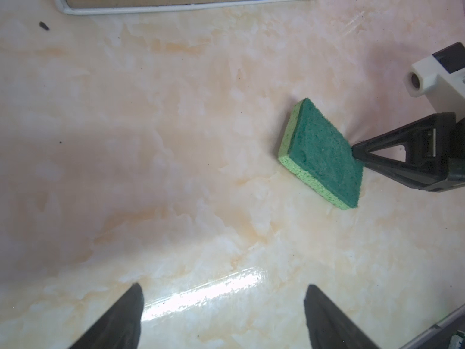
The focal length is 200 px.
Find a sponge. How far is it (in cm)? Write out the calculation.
Location: (326, 156)
Endpoints: (287, 123), (358, 199)
Span in pixels = √((358 − 287)² + (199 − 123)²) = 104 px
Physical span ≈ 12.6 cm
Distance = focal length × physical span / span in pixels = 200 × 12.6 / 104 = 24.2 cm
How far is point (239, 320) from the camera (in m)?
0.192
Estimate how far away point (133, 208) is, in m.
0.164
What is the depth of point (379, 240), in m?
0.281
